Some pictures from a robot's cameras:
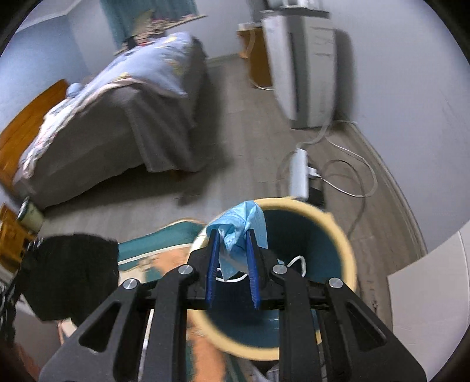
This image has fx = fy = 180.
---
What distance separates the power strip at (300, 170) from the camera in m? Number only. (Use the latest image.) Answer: 0.595
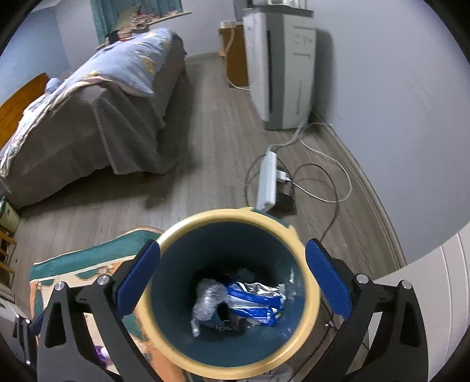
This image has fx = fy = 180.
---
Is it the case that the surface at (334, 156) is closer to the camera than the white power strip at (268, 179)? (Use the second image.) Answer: No
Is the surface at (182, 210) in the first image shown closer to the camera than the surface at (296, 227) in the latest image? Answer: No
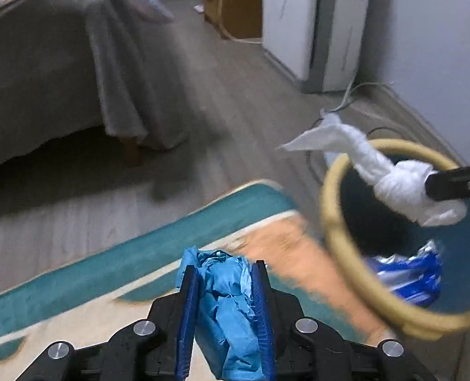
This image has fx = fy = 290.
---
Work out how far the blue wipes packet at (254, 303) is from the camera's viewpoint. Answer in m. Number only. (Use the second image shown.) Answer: 0.315
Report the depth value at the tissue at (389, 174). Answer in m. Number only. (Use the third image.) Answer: 0.179
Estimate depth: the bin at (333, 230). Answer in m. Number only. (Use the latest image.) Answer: 0.256
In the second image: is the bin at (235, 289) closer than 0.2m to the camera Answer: No
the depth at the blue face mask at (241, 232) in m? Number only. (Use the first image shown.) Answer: 0.124
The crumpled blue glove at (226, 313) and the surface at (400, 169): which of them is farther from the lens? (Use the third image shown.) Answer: surface at (400, 169)
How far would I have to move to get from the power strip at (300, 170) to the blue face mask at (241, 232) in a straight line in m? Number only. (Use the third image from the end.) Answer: 0.533
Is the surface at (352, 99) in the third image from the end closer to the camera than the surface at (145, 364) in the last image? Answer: No
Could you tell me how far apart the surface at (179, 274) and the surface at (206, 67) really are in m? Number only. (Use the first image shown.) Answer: 2.220
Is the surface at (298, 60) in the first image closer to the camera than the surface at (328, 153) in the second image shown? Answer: Yes
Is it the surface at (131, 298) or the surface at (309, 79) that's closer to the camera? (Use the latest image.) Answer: surface at (131, 298)
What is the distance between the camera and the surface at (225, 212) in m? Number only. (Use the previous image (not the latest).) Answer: 0.286
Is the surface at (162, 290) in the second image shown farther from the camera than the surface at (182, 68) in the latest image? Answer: No
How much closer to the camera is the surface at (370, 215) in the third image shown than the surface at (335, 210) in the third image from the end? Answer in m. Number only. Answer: 0.129
